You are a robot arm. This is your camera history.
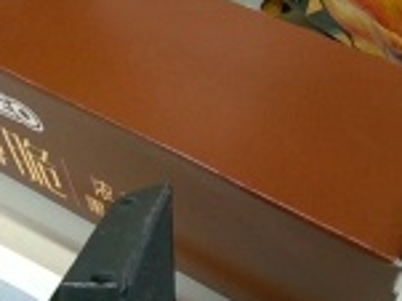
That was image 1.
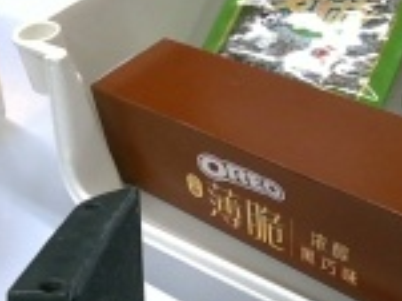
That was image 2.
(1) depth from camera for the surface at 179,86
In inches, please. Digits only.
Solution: 9.4
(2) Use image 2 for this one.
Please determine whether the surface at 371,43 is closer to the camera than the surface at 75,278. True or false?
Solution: False
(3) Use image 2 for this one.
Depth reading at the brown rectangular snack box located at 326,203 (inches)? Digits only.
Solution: 7.5
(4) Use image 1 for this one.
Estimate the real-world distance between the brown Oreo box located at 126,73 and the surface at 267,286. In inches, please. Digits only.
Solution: 2.2
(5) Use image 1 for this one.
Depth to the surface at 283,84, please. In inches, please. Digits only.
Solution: 4.9
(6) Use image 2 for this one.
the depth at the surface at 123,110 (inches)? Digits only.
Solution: 9.5
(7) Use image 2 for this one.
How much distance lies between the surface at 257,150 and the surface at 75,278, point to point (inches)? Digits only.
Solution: 5.3
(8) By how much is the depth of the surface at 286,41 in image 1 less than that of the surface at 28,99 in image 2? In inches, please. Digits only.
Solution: 8.5
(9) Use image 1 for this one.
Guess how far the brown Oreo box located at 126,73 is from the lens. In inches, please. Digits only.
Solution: 5.1
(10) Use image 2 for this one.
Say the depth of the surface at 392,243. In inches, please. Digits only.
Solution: 7.1
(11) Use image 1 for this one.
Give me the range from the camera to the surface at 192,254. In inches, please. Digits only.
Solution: 5.6
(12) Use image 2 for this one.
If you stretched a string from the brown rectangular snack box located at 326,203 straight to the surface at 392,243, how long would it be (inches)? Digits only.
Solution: 1.0
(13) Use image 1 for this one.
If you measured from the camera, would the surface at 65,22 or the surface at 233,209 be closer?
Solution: surface at 233,209
